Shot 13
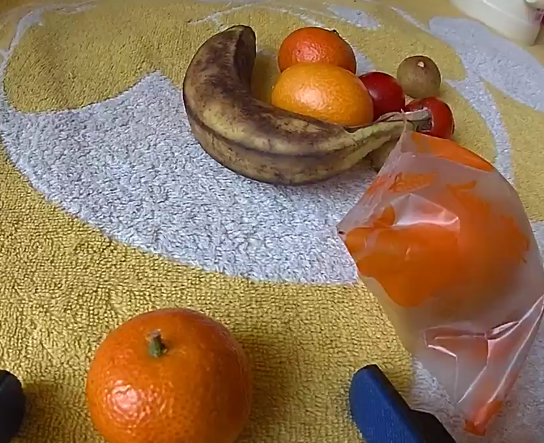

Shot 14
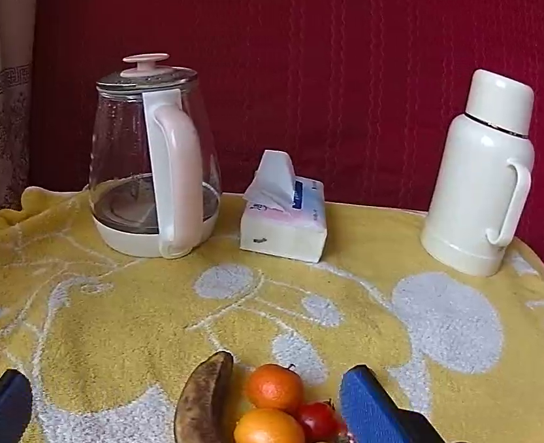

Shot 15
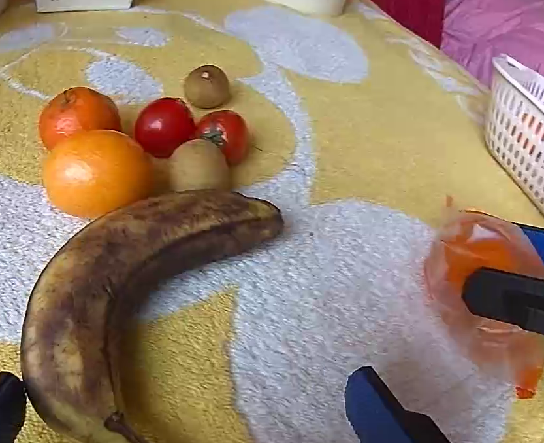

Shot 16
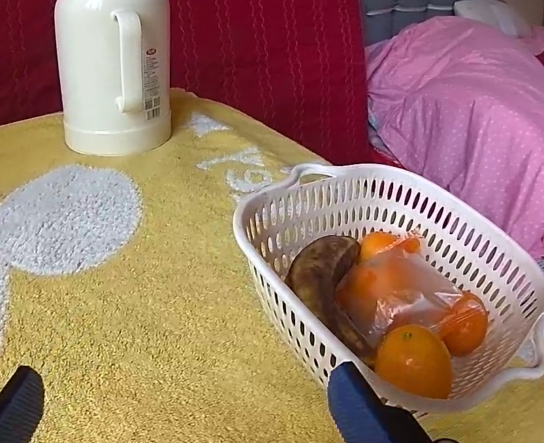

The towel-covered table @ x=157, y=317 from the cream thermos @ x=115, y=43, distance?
26.0 cm

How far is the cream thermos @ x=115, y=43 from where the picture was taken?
33.0 cm

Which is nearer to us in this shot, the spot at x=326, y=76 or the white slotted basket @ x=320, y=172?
The white slotted basket @ x=320, y=172

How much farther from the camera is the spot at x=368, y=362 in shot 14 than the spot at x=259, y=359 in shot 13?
20.3 cm

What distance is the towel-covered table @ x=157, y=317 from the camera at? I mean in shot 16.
22.9 cm

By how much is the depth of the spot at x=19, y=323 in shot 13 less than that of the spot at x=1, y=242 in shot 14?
24.8 cm

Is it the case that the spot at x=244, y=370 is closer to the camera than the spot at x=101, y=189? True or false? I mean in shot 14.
True

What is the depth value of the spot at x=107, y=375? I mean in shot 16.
18.9 cm

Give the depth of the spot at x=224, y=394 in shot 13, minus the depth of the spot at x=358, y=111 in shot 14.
-85.8 cm

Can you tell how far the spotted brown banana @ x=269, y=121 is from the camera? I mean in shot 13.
14.2 cm

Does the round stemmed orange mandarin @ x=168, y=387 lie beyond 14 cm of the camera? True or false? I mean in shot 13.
False

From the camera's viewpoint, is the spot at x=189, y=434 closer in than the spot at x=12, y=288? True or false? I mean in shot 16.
True

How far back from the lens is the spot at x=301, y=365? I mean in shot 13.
11.3 cm

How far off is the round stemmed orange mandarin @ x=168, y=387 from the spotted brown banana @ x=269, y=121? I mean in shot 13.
9.9 cm

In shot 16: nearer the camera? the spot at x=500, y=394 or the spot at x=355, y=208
The spot at x=500, y=394

